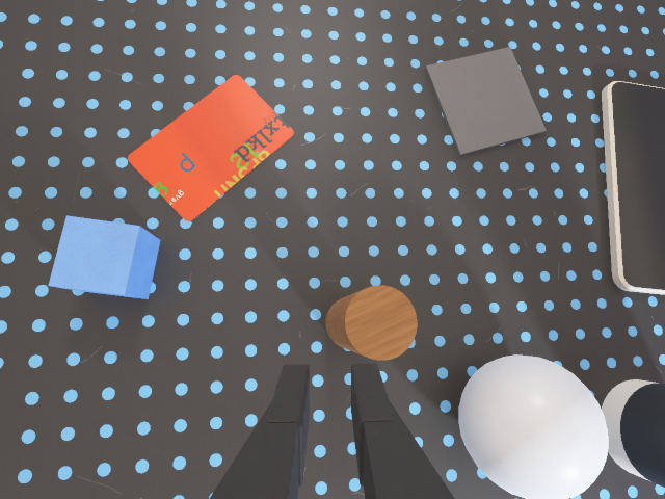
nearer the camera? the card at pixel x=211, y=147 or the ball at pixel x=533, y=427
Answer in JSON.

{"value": "ball"}

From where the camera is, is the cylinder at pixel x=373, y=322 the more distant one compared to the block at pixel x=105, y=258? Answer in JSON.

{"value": false}

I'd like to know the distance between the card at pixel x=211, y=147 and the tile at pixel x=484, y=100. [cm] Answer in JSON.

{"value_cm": 18.2}

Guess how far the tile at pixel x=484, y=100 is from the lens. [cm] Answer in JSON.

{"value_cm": 26.7}

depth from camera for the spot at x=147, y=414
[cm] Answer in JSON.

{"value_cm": 20.8}

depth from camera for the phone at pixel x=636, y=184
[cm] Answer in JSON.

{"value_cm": 26.3}

